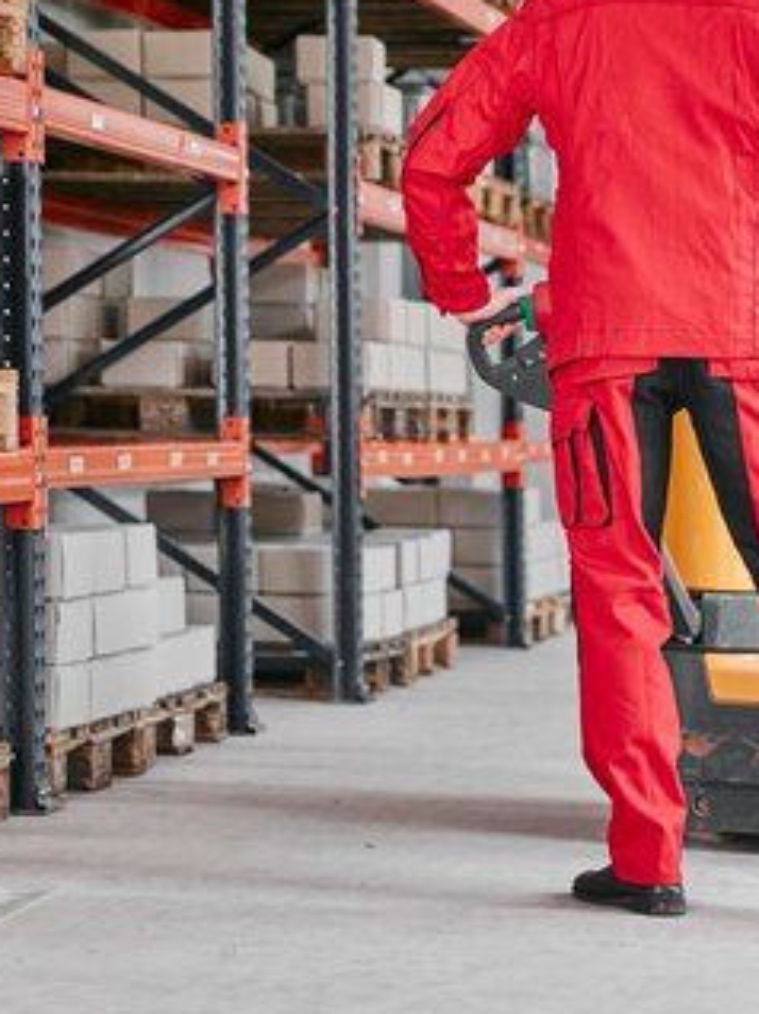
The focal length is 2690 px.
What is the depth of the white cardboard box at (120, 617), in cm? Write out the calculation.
Opposite edges: (125, 589), (125, 652)
Actual size: about 20.6 cm
Size in the image = 652 - 589 = 63 px
Distance from the camera = focal length * actual size / size in the image = 2690 * 20.6 / 63 = 879.6 cm
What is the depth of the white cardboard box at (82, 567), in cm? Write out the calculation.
Opposite edges: (48, 563), (125, 563)
Actual size: about 24.1 cm
Size in the image = 125 - 48 = 77 px
Distance from the camera = focal length * actual size / size in the image = 2690 * 24.1 / 77 = 841.9 cm
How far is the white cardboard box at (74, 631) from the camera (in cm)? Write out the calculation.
Opposite edges: (71, 599), (71, 663)
Actual size: about 19.6 cm
Size in the image = 663 - 599 = 64 px
Distance from the camera = focal length * actual size / size in the image = 2690 * 19.6 / 64 = 823.8 cm
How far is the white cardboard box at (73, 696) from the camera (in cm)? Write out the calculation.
Opposite edges: (70, 664), (70, 728)
Actual size: about 19.6 cm
Size in the image = 728 - 664 = 64 px
Distance from the camera = focal length * actual size / size in the image = 2690 * 19.6 / 64 = 823.8 cm
